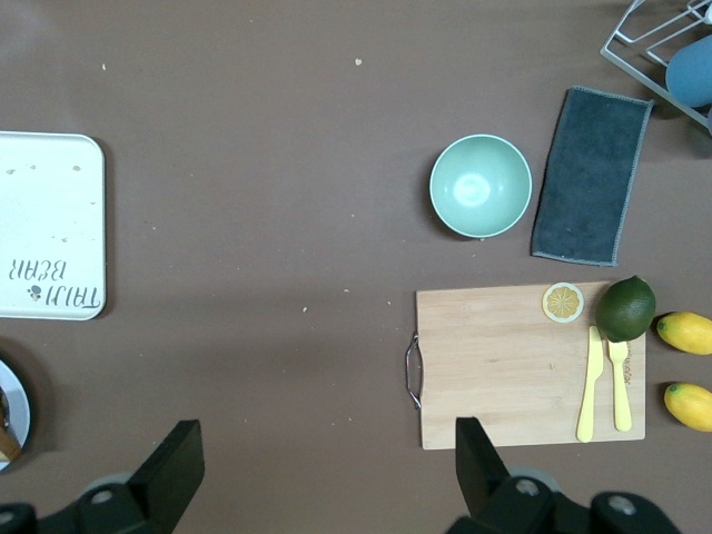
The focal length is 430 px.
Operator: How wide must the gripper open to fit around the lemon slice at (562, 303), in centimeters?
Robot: Close to 5.7 centimeters.
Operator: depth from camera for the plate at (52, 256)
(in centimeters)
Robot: It's about 62.2 centimeters away.
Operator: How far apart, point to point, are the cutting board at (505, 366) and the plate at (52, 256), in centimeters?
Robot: They're about 67.6 centimeters apart.
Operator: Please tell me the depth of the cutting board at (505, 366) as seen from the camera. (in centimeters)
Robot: About 61.8 centimeters from the camera.
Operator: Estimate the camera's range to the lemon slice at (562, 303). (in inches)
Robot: The camera is 23.9 inches from the lemon slice at (562, 303).
